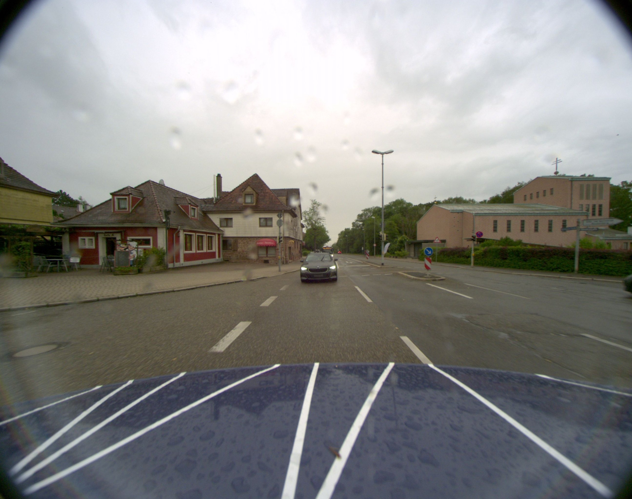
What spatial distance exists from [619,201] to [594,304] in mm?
71847

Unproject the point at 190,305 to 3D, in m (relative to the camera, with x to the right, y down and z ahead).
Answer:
(-4.18, 1.77, 7.31)

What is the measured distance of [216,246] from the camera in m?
24.3

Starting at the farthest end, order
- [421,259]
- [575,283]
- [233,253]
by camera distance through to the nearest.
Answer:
[421,259] → [233,253] → [575,283]

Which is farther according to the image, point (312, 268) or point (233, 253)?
point (233, 253)

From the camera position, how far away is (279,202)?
1034 inches

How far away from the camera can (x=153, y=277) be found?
13.2m

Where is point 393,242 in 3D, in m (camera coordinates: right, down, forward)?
(21.97, -2.73, 63.80)

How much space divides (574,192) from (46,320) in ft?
234

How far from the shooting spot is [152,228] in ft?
52.0

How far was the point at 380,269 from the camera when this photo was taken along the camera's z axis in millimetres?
18780

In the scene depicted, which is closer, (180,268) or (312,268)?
(312,268)

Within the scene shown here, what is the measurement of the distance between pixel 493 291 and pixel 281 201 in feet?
72.1

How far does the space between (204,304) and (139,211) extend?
14.4 metres

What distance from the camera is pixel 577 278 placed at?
1319 centimetres

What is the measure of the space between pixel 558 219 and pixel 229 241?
189 feet

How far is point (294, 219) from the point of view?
30511mm

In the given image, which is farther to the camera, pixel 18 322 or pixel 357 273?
pixel 357 273

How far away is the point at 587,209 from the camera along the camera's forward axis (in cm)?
4430

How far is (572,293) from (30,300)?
65.3 ft

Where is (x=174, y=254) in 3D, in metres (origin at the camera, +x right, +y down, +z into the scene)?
(-11.05, 0.17, 17.13)

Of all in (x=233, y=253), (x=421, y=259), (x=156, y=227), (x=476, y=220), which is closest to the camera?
(x=156, y=227)

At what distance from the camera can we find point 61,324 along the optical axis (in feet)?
18.3
